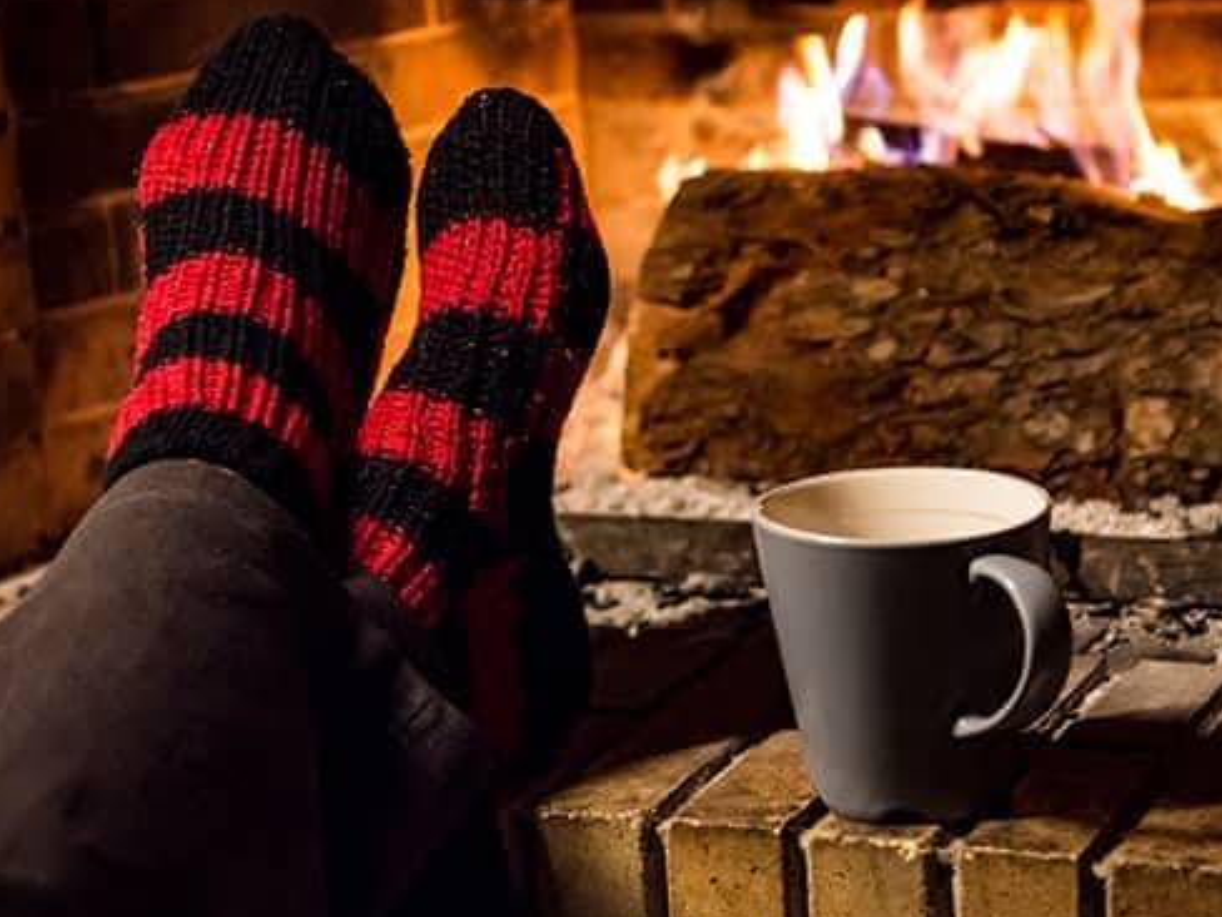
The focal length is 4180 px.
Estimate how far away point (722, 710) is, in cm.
148.3
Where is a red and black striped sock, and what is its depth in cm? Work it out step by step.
Location: (492, 422)
Opposite edges: (487, 737), (502, 91)
Size in the image = √((502 - 487)² + (737 - 91)²) = 646 px
Actual size ≈ 23.0 cm
Distance from the camera = focal length × actual size / size in the image = 4180 × 23.0 / 646 = 148.8 cm
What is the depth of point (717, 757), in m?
1.435
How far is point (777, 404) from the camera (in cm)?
169.4
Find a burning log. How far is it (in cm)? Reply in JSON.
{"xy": [1015, 334], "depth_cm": 166.2}
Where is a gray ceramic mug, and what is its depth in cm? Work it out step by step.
Location: (912, 632)
Opposite edges: (895, 469), (935, 820)
Size in the image = √((935 - 895)² + (820 - 469)²) = 353 px
Actual size ≈ 11.3 cm
Distance from the camera = focal length × actual size / size in the image = 4180 × 11.3 / 353 = 133.8 cm
